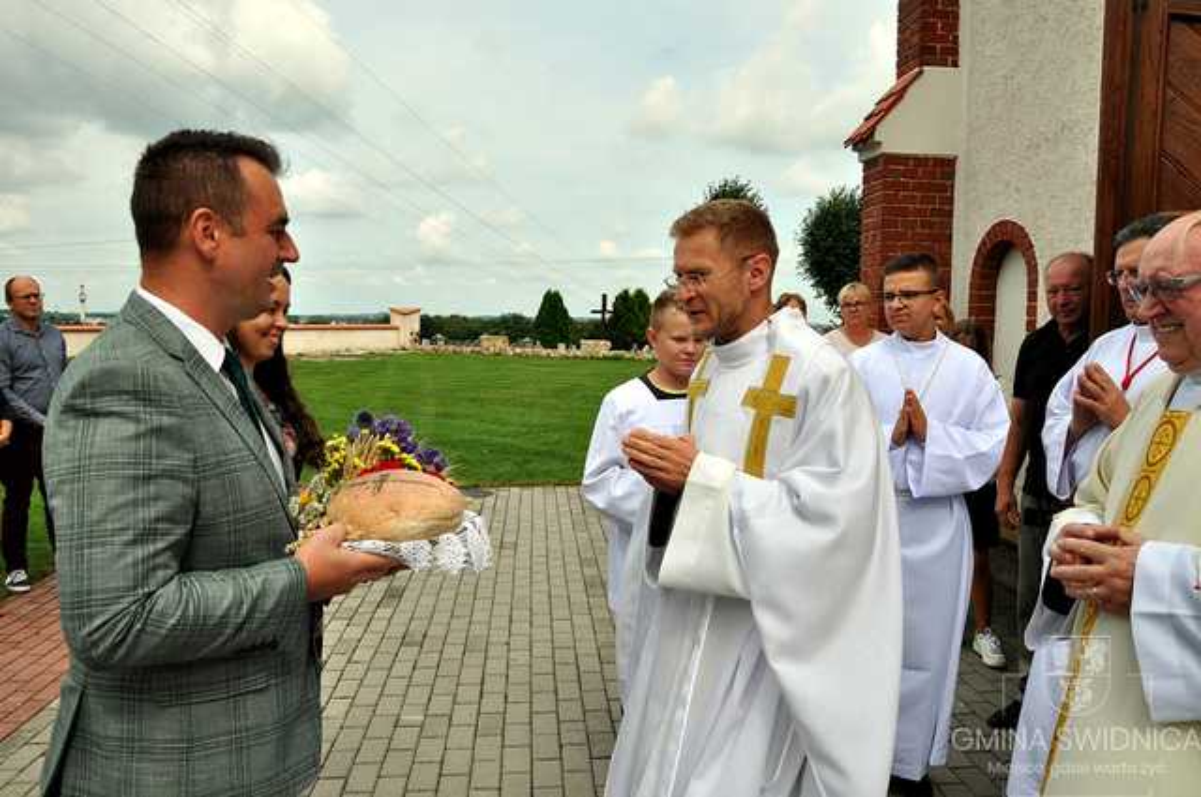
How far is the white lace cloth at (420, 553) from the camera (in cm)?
188.6
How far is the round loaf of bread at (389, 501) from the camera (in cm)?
186.4
